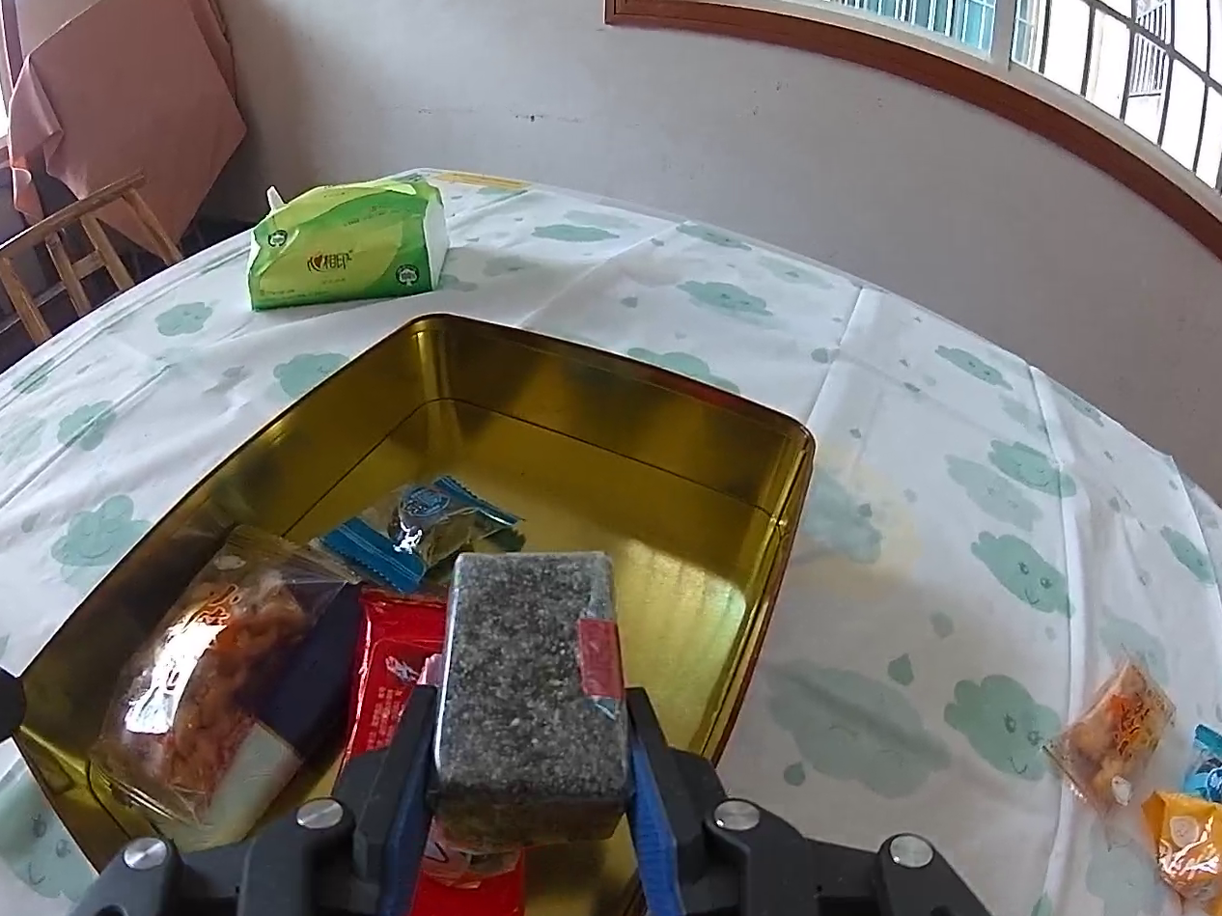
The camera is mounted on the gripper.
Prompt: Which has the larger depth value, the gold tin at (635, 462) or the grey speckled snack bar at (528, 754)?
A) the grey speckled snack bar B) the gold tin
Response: B) the gold tin

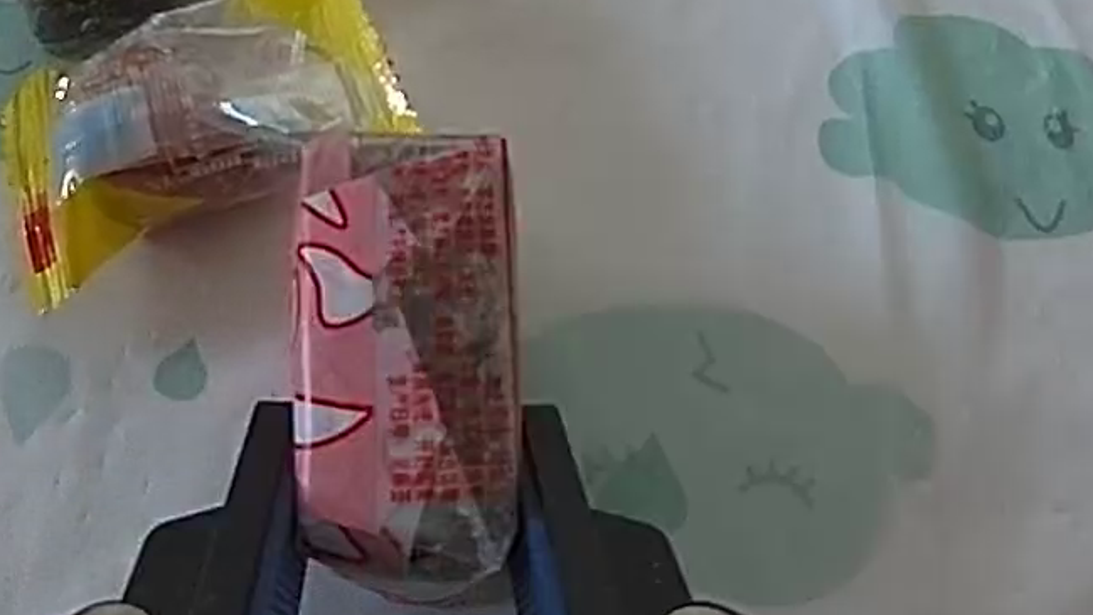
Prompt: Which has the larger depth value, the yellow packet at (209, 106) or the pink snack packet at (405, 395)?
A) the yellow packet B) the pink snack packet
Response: A) the yellow packet

